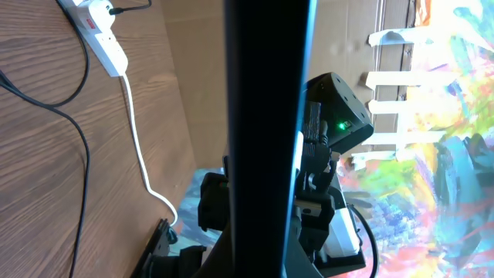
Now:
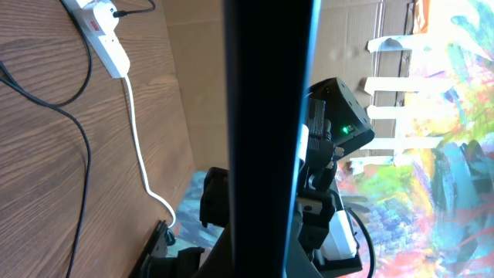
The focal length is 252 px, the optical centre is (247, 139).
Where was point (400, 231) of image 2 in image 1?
[403, 226]
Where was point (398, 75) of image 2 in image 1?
[400, 69]
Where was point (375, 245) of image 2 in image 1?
[378, 241]
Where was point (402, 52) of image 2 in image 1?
[404, 45]
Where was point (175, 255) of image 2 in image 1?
[177, 253]
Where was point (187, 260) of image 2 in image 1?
[189, 259]
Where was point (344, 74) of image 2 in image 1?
[345, 69]
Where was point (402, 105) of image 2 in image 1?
[404, 99]
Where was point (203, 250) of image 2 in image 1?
[205, 249]
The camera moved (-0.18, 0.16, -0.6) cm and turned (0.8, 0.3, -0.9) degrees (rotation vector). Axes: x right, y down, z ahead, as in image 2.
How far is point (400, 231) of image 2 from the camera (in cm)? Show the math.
In image 1: (403, 226)
Lens distortion: small
Corrected for the turn = (403, 226) rotated by (-0.8, -0.3, 0.9) degrees = (401, 232)
Parallax in x = 401 − 400 = 1 px, too small to triangulate
Estimated depth ≈ 122.5 cm
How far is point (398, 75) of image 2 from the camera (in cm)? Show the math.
In image 1: (400, 69)
Lens distortion: small
Corrected for the turn = (400, 69) rotated by (-0.8, -0.3, 0.9) degrees = (399, 75)
Parallax in x = 399 − 398 = 1 px, too small to triangulate
Estimated depth ≈ 91.6 cm
